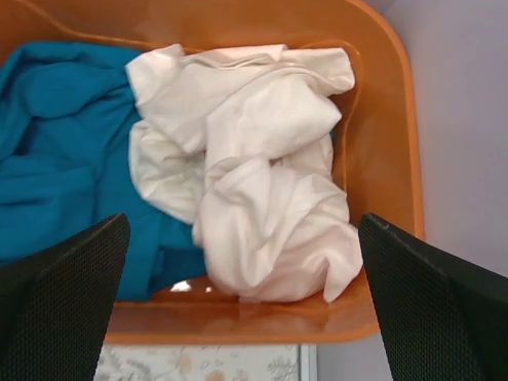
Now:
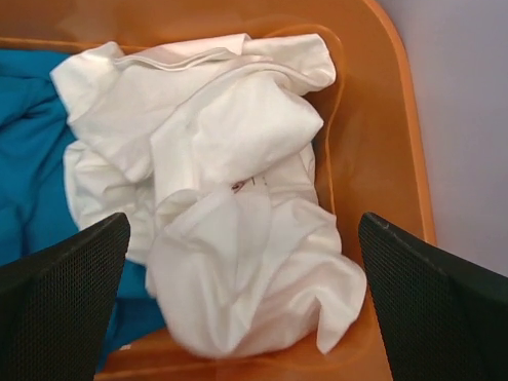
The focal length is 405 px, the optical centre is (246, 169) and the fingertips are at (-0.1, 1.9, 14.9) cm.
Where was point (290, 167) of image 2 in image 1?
[312, 155]
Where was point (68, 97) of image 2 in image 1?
[138, 85]
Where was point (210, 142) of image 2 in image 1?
[251, 125]
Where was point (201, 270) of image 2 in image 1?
[239, 219]
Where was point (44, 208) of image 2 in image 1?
[111, 173]
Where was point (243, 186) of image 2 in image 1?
[273, 164]
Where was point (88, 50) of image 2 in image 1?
[157, 49]
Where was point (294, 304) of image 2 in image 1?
[306, 263]
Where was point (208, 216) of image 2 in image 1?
[248, 176]
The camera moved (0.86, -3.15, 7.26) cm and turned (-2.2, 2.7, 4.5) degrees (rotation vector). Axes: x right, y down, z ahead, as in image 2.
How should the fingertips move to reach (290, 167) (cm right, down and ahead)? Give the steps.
Same point in image 1: (312, 155)
Lens distortion: small
Without the rotation = (312, 155) rotated by (2.2, -2.7, -4.5) degrees = (291, 135)
Shift in y = 135 - 167 = -32 px
Pixels from centre = 135 - 169 = -34 px
Depth = (focal length * move down - pixels from centre * move ahead) / shift = (405 * (-3.15) - (-34) * 7.26) / (-32) = (-1275.75 - (-246.84)) / (-32) = -1028.91 / (-32) = 32.2 cm
Right of the camera = (x - centre x) * depth / focal length = (290 - 246) * 32.2 / 405 = 3.5 cm
Down from the camera = (y - centre y) * depth / focal length = (167 - 169) * 32.2 / 405 = -0.2 cm
Offset = (right, down, depth) - fingertips = (3.5, -0.2, 32.2) - (-0.1, 1.9, 14.9) = (3.6, -2.1, 17.3) cm
Between the fingers? no
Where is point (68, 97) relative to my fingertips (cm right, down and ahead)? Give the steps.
Same point in image 1: (138, 85)
Lens distortion: small
Without the rotation = (138, 85) rotated by (2.2, -2.7, -4.5) degrees = (109, 77)
Shift in x = 109 - 68 = 41 px
Pixels from centre = 109 - 246 = -137 px
Depth = (focal length * move right - pixels from centre * move ahead) / shift = (405 * 0.86 - (-137) * 7.26) / 41 = (348.3 - (-994.62)) / 41 = 1342.92 / 41 = 32.8 cm
Right of the camera ≈ -14.5 cm
Down from the camera ≈ -5.9 cm
Offset = (right, down, depth) - fingertips = (-14.5, -5.9, 32.8) - (-0.1, 1.9, 14.9) = (-14.4, -7.8, 17.9) cm
Between the fingers? no
